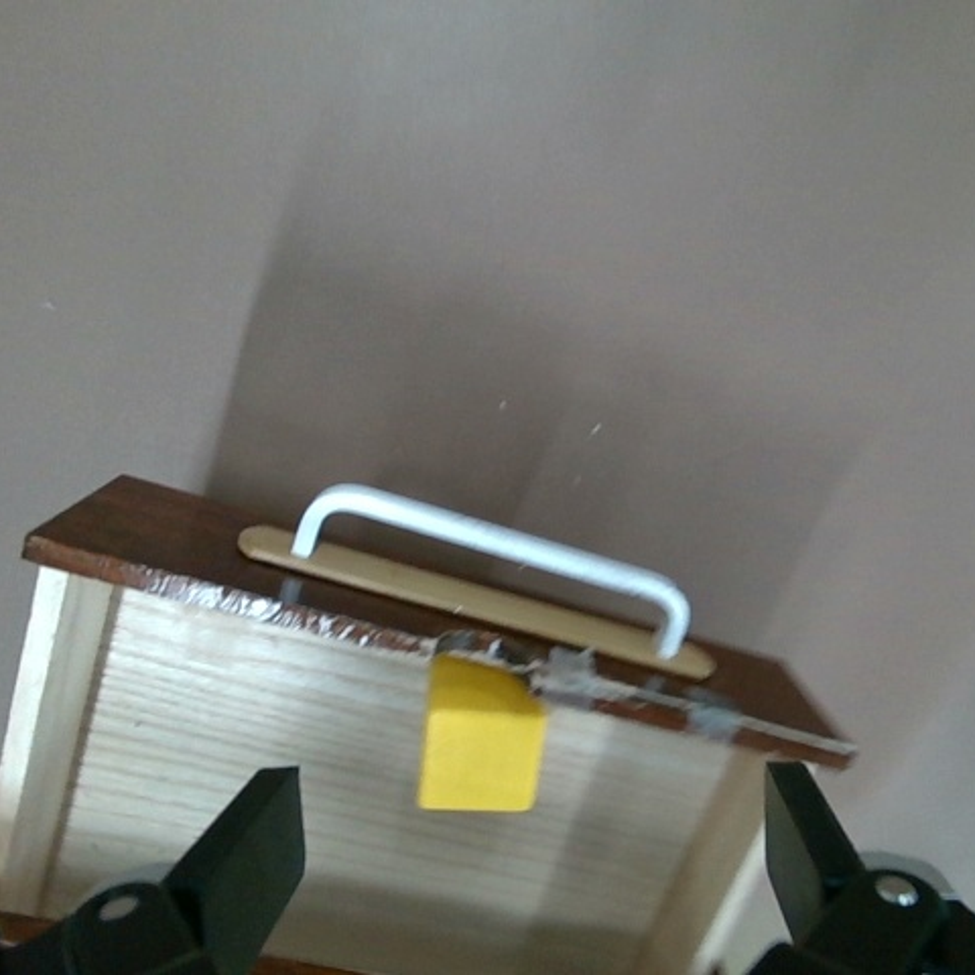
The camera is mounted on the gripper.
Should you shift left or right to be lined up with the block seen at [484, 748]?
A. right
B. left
B
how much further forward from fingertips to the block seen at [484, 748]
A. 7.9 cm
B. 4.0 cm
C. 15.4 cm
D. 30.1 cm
C
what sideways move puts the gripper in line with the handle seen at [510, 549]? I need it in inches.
left by 0.7 in
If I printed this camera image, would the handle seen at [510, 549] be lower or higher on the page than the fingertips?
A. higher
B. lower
A
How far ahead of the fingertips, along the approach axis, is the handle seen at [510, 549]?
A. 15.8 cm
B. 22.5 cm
A
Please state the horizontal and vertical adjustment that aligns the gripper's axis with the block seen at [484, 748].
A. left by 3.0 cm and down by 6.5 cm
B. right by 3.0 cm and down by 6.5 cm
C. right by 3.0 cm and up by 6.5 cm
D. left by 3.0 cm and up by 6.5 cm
A
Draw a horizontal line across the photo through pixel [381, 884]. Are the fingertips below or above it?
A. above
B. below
A
